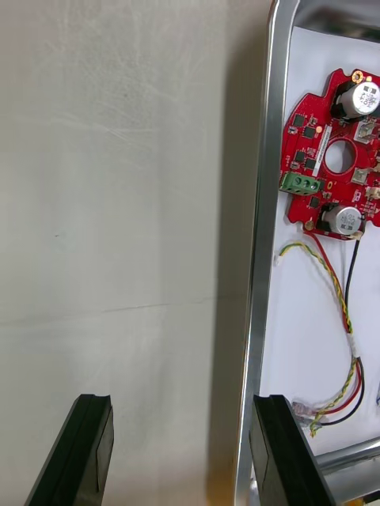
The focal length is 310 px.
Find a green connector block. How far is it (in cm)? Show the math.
Location: (296, 183)
Edge pixels: (298, 194), (303, 175)
Apparent size = sqrt((303 - 298)**2 + (194 - 175)**2) = 20 px
Physical size ~ 1.1 cm
Distance = focal length * physical size / apparent size = 310 * 1.1 / 20 = 17.1 cm
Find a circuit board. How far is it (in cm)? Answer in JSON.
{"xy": [308, 134], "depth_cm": 16.5}
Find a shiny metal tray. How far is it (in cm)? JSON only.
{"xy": [347, 473], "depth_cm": 23.5}
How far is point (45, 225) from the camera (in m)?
0.147
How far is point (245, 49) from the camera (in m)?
0.154
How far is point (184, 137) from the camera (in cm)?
15.7
